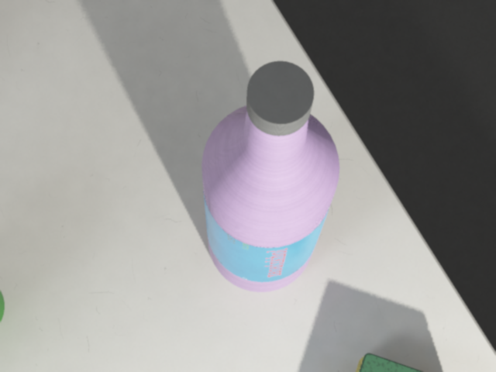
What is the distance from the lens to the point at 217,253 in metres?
0.69

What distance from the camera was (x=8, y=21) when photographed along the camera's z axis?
80.0 centimetres

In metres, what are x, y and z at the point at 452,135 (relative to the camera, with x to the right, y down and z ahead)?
(0.340, -0.085, 1.753)

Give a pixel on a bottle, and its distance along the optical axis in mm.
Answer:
(268, 181), 534 mm

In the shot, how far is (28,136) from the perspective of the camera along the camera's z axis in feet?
2.54

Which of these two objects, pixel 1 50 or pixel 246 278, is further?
pixel 1 50

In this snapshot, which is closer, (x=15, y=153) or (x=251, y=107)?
(x=251, y=107)

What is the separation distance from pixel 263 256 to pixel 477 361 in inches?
8.01

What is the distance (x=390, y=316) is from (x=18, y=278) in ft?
0.87

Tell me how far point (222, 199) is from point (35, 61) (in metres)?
0.29

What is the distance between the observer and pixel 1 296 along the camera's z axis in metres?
0.73

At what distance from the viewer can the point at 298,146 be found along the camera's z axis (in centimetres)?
50.9

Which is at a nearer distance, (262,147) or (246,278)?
(262,147)

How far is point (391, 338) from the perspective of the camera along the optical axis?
29.14 inches

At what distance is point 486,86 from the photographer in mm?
1778

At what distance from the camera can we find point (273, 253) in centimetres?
62.0

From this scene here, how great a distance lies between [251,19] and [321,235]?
6.92 inches

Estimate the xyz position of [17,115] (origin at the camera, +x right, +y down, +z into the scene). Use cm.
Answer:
(-17.1, -5.2, 78.0)
